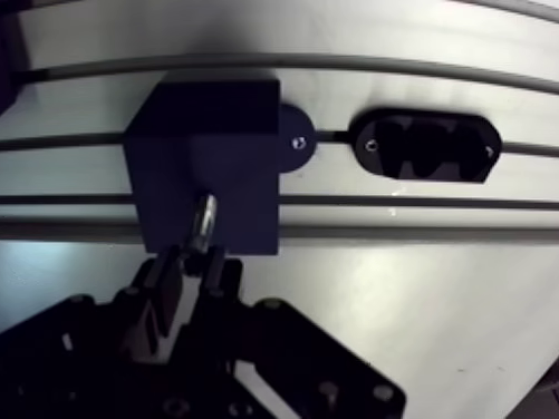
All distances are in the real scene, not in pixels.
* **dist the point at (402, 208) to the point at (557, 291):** 20.4 centimeters
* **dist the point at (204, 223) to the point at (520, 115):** 22.0 centimeters
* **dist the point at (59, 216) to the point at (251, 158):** 19.5 centimeters
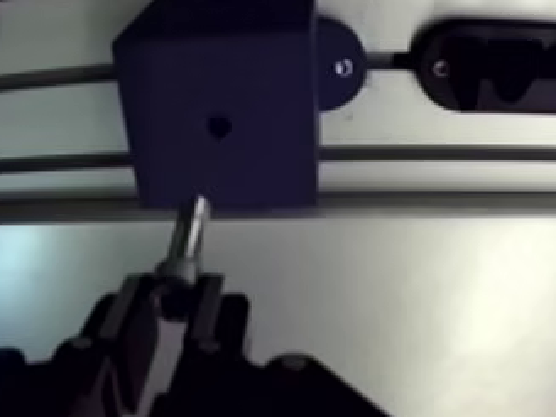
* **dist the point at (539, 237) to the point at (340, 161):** 11.9 centimeters
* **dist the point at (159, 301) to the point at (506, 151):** 22.5 centimeters
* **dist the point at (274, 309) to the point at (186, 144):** 15.4 centimeters
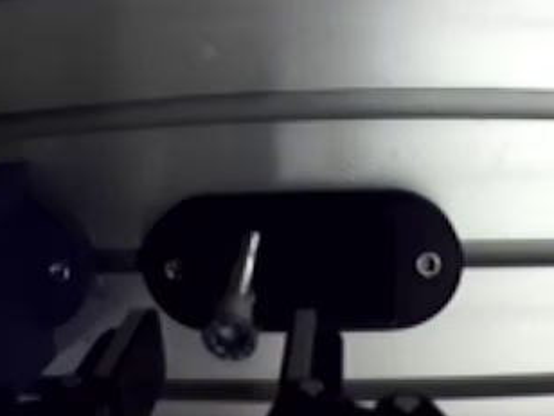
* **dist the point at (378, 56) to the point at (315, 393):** 12.0 centimeters
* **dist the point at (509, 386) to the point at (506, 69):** 11.3 centimeters
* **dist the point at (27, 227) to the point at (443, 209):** 14.0 centimeters
